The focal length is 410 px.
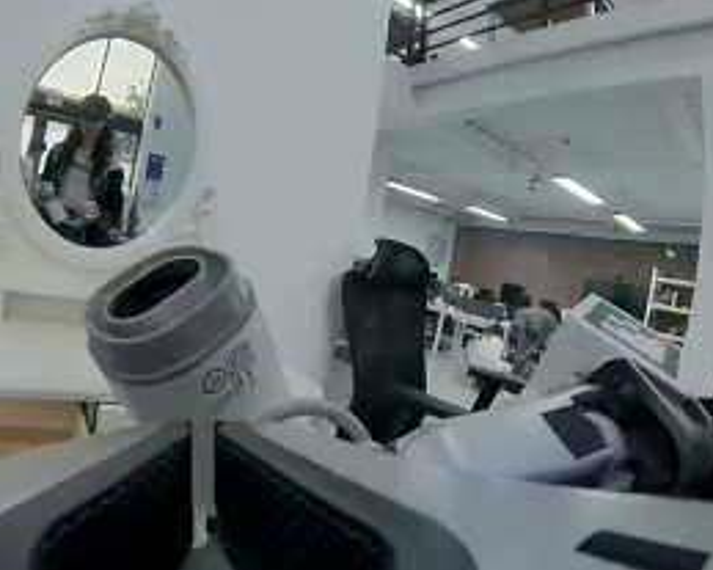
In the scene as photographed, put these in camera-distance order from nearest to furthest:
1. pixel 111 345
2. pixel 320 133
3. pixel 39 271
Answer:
pixel 111 345 < pixel 39 271 < pixel 320 133

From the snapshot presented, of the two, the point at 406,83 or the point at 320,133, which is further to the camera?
the point at 406,83

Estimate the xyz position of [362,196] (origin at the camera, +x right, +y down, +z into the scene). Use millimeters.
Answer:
(26, -300, 1443)

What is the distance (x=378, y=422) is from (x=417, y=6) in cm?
408.2

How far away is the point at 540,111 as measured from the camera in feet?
10.527

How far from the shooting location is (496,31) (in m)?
3.448

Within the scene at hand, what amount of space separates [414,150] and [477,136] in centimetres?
72.0

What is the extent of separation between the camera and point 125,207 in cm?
90.8

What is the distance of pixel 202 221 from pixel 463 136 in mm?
3671

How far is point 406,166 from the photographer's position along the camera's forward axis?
5301 mm

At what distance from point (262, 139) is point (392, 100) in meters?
2.772

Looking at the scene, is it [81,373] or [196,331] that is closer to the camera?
[196,331]

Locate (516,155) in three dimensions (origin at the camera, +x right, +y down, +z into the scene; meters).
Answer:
(1.879, -1.410, 4.777)

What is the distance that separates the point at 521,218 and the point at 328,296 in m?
6.190

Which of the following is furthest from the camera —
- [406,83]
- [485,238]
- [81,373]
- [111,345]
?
[485,238]

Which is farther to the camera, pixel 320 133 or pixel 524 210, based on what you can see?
pixel 524 210

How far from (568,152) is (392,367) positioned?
4197 millimetres

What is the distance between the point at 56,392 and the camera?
0.539 meters

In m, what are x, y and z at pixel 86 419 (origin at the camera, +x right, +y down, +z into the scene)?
(-0.425, 0.243, 0.584)

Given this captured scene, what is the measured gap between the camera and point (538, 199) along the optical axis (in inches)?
242.35

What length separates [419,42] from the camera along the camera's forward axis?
379.2 centimetres

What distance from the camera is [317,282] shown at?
136.7cm

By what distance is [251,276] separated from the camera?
46.31 inches
